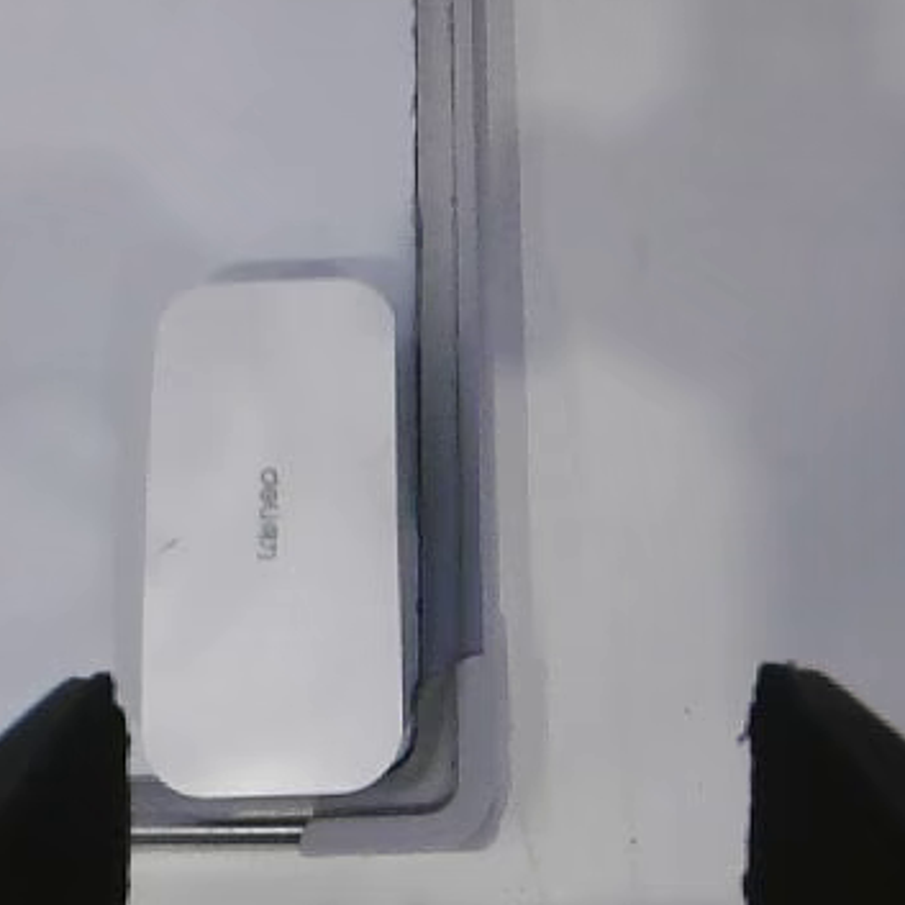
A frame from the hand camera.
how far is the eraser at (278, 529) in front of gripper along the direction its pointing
17.0 cm
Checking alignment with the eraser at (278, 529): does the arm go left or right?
Left
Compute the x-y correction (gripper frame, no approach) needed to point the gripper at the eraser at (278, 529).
Left by 3.4 cm, then down by 5.9 cm
